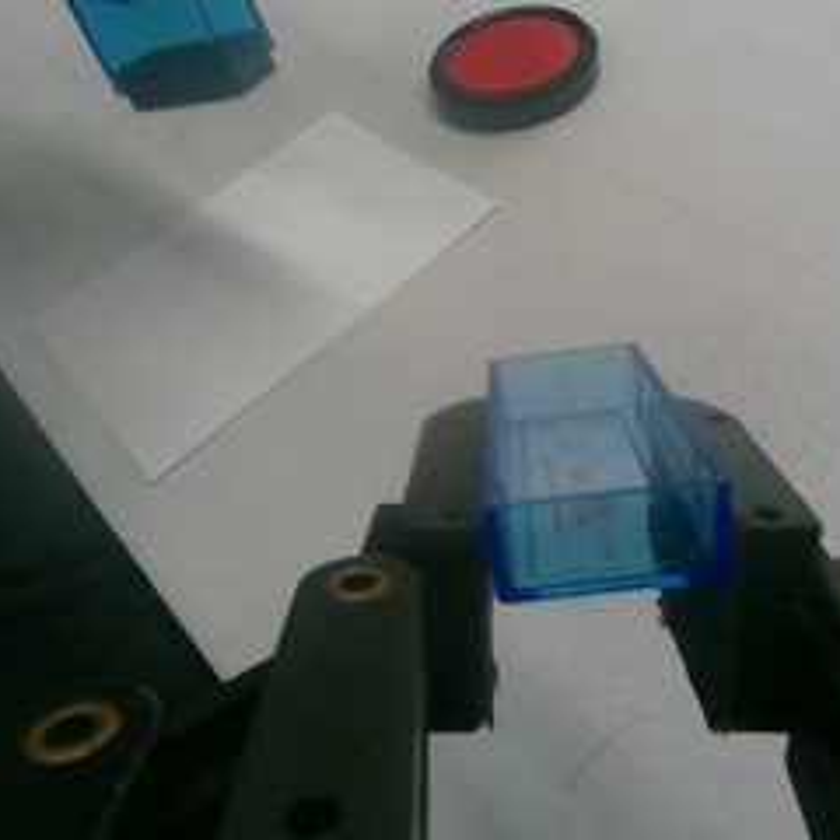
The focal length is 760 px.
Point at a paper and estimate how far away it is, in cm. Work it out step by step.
Location: (190, 327)
Edge pixels: (94, 401), (411, 158)
Size in pixels = sqrt((411 - 94)^2 + (401 - 158)^2) = 399 px
Physical size: about 14.6 cm
Depth = focal length * physical size / size in pixels = 760 * 14.6 / 399 = 27.8 cm
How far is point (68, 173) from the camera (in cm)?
33.8
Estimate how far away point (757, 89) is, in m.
0.283
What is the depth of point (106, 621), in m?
0.209
